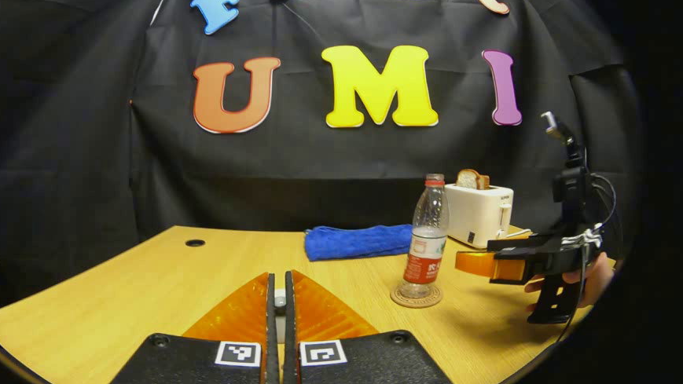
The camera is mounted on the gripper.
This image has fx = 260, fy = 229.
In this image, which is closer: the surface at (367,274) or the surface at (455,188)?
Pretty sure it's the surface at (367,274).
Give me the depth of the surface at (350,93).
It's about 0.715 metres away.
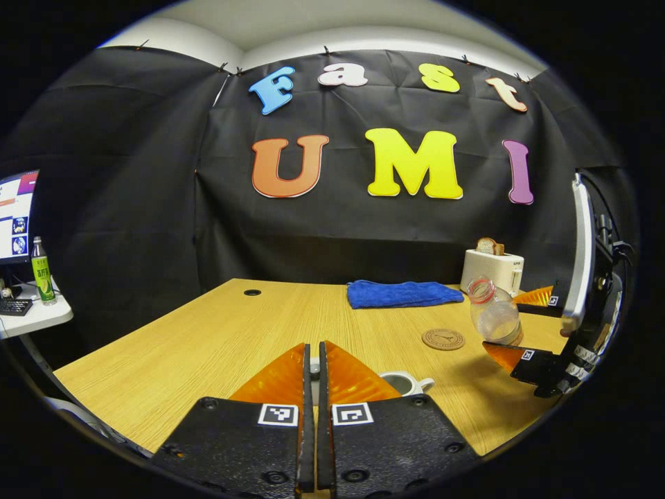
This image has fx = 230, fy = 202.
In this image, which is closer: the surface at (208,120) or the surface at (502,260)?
Pretty sure it's the surface at (502,260).
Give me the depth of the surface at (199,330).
It's about 0.353 metres away.
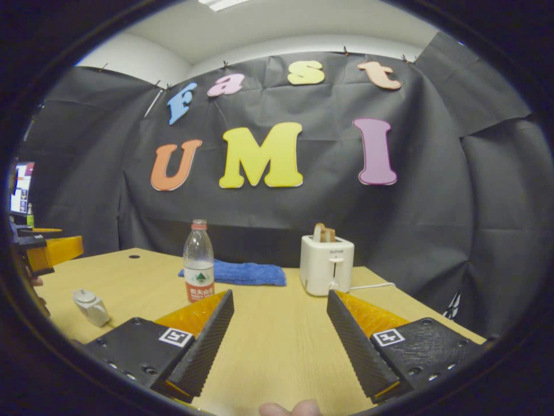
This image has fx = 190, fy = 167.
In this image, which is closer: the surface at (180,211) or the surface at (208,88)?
Pretty sure it's the surface at (180,211).
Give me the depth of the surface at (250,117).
It's about 0.781 metres away.
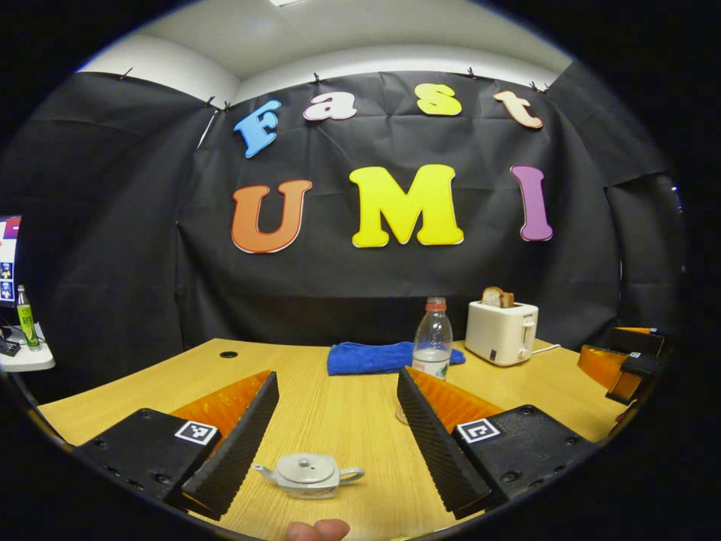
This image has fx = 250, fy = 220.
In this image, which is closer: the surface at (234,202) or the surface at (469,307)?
Pretty sure it's the surface at (469,307).
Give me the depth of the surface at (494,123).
It's about 0.682 metres away.
